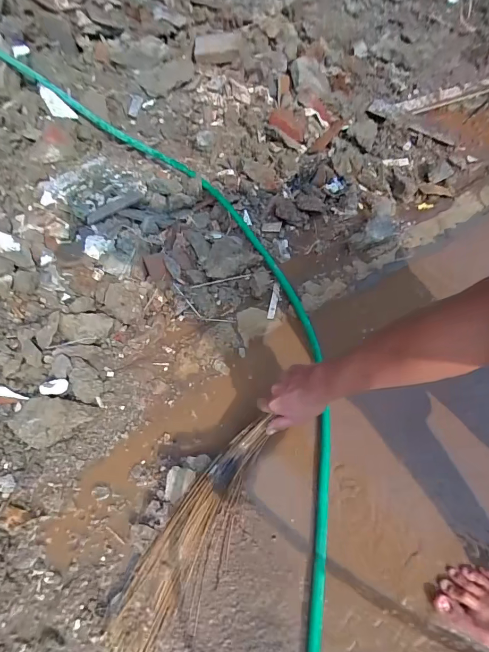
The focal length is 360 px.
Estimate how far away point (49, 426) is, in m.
0.641
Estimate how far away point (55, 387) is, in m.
0.675
